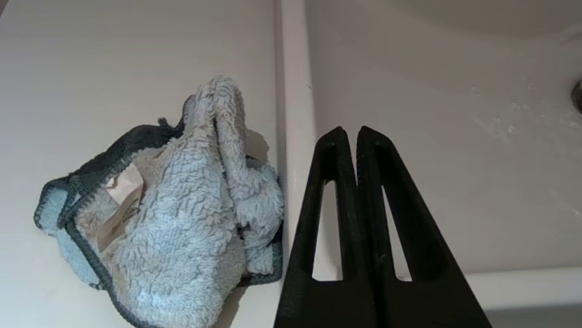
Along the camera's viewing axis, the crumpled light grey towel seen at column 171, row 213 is 19.4 cm out.
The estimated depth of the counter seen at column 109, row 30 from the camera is 38.7 cm.
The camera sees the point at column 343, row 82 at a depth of 37.8 cm.
